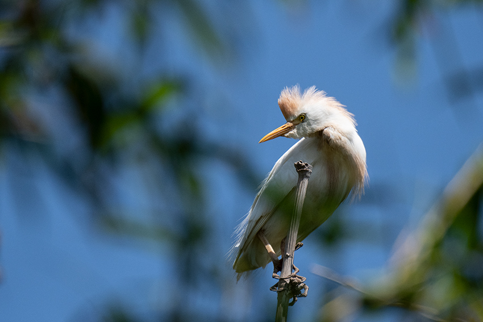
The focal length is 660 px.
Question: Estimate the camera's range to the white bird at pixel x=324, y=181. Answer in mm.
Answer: 960mm

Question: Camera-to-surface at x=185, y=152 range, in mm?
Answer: 547mm

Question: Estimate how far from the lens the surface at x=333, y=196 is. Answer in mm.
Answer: 959mm

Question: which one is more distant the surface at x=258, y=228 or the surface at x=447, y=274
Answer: the surface at x=258, y=228

